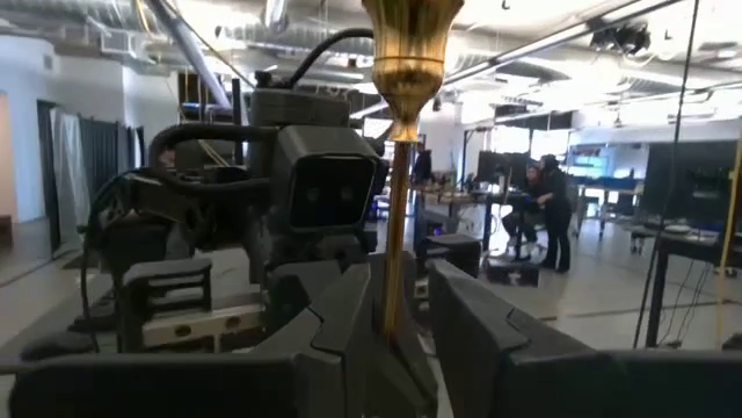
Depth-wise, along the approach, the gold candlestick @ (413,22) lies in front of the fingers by 1.0 inches.
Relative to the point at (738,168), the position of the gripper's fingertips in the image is lower.
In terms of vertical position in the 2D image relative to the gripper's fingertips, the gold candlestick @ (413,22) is further up.
